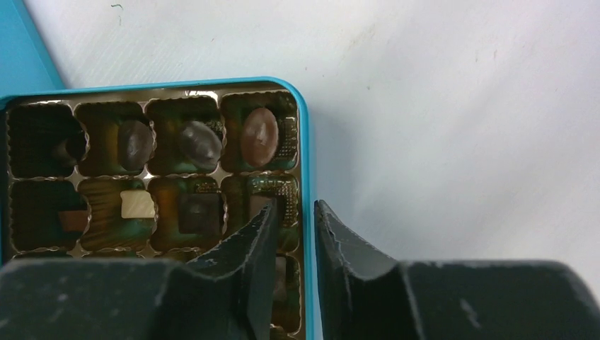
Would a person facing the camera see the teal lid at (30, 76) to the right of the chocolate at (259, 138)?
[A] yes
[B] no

[A] yes

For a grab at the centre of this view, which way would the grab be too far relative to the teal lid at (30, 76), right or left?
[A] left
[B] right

[B] right

